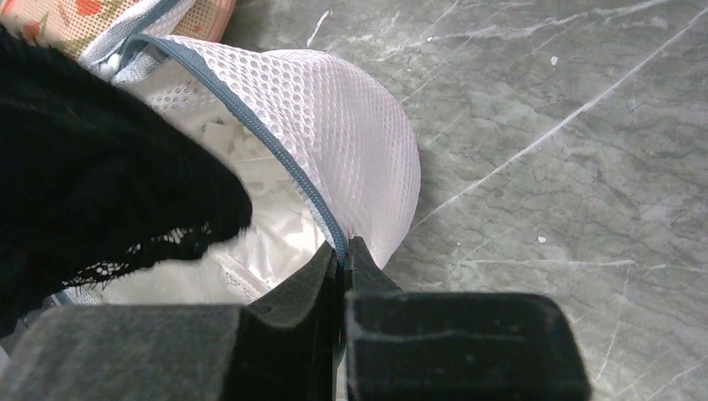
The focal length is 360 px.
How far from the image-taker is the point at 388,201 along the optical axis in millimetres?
178

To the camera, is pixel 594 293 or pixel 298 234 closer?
pixel 594 293

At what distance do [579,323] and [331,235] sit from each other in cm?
16.4

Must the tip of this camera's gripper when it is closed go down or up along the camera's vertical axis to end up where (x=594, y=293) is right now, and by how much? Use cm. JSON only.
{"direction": "down", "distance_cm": 3.5}

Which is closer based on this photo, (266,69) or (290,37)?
(266,69)

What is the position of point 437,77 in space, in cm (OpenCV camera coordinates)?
(5.1, -8.1, 24.1)

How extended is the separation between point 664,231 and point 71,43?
44.4 cm

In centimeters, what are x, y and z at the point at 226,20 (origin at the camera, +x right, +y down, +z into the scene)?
(-10.2, -13.6, 27.4)

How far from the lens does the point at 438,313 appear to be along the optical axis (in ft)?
0.11

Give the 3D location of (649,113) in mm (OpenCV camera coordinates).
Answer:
(161, -48, 199)

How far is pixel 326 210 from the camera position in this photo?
12.9cm

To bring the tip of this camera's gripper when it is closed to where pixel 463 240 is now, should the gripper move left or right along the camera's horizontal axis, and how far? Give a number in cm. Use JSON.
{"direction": "right", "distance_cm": 7.1}

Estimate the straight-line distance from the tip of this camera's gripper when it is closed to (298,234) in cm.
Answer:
10.5

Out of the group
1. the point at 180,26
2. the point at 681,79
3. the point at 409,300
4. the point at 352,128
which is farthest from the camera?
the point at 180,26

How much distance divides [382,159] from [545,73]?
12.4cm

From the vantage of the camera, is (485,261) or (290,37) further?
(290,37)

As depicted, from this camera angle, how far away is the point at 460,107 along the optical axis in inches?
9.24

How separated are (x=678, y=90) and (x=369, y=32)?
18.9cm

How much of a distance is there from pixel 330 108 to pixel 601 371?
0.670ft

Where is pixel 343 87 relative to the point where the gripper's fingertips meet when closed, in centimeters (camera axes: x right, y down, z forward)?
(-0.2, -6.9, 1.3)

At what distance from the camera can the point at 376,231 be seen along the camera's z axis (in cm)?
16.7

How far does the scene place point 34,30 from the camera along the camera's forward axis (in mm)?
320

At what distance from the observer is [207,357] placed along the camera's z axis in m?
0.03

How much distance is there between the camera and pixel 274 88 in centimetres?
13.4

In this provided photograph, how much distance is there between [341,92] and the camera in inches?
6.27

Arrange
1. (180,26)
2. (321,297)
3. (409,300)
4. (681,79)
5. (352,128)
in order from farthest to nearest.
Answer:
(180,26) > (681,79) > (352,128) > (321,297) > (409,300)
